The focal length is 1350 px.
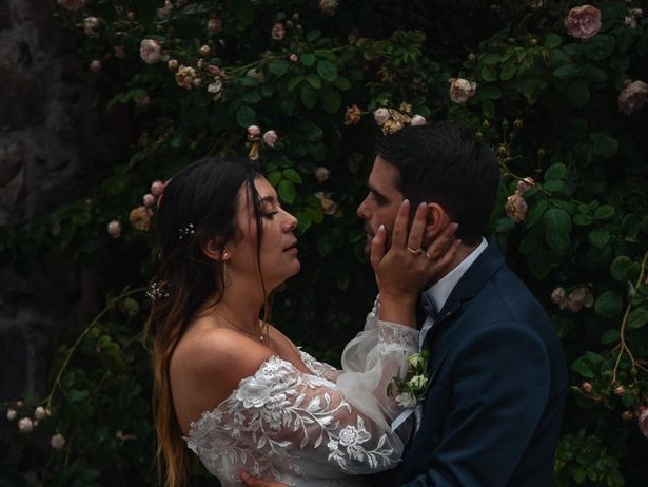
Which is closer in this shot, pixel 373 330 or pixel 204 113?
pixel 373 330

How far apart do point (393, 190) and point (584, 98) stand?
106cm

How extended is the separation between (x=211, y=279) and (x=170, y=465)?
470 mm

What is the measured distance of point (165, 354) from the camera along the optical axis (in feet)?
10.1

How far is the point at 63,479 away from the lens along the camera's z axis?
4.34 m

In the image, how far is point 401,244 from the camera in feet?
9.16

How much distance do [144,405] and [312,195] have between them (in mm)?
894

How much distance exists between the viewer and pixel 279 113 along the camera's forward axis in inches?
158

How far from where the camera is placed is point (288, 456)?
2925 mm

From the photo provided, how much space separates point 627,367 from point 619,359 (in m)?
0.05

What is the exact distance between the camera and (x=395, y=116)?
3690 millimetres

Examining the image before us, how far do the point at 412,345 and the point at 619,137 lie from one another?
1.32m

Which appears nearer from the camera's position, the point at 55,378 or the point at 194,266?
the point at 194,266

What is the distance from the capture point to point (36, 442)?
15.3 feet

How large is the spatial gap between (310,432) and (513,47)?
1462 millimetres

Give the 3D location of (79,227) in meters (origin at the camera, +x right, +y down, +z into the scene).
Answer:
(-0.81, -0.05, 4.48)

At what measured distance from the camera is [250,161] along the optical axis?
10.4ft

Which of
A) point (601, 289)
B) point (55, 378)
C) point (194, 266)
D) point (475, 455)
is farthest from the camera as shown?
point (55, 378)

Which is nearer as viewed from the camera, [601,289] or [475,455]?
[475,455]

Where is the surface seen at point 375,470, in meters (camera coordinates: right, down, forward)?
(0.11, 0.48, 2.86)

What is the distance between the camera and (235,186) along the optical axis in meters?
3.08

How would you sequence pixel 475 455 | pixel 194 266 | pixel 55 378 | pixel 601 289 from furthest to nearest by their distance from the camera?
pixel 55 378, pixel 601 289, pixel 194 266, pixel 475 455

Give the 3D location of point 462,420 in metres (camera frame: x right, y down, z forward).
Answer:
(0.27, 0.34, 2.62)
